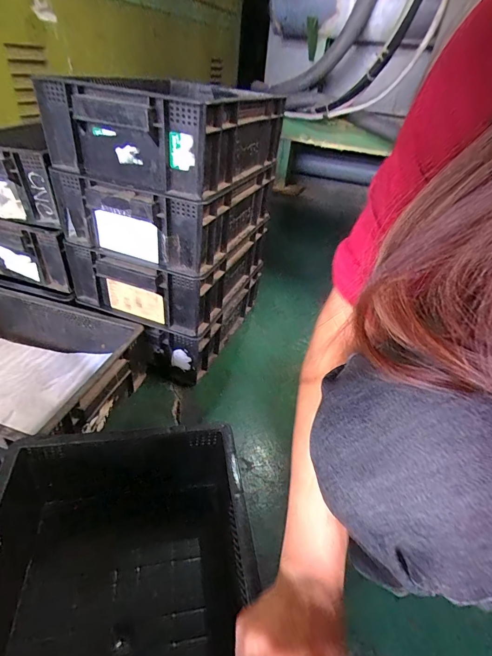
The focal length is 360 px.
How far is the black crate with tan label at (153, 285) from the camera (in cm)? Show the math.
Edges: (75, 290), (262, 265)
True span ≈ 35.9 cm
Span in the image = √((262 - 75)² + (290 - 265)²) = 189 px
Depth = focal length × true span / span in the image = 360 × 35.9 / 189 = 68.4 cm
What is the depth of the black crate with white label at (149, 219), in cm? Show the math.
Edges: (61, 221), (268, 214)
True span ≈ 35.8 cm
Span in the image = √((268 - 61)² + (221 - 214)²) = 207 px
Depth = focal length × true span / span in the image = 360 × 35.8 / 207 = 62.3 cm
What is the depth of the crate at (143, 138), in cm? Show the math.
Edges: (40, 114), (277, 152)
True span ≈ 37.7 cm
Span in the image = √((277 - 40)² + (152 - 114)²) = 240 px
Depth = focal length × true span / span in the image = 360 × 37.7 / 240 = 56.6 cm
